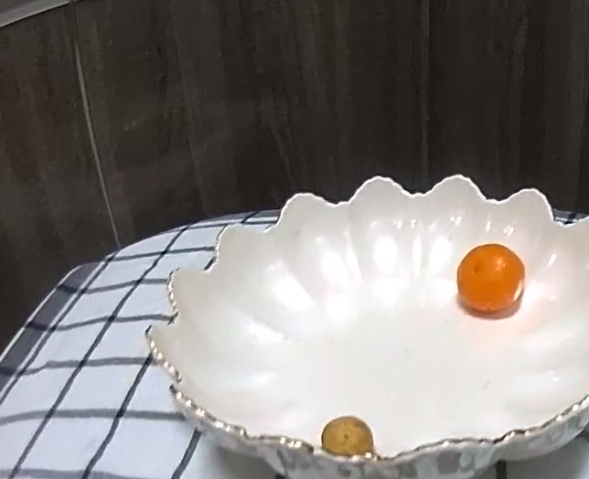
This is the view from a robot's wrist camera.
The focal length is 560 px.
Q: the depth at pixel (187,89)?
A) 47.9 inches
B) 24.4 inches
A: B
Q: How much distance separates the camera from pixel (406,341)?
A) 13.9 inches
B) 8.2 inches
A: A
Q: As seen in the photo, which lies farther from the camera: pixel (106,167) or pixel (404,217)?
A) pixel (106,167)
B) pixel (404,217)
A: A
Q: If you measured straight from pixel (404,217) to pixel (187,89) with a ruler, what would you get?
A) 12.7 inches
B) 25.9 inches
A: A
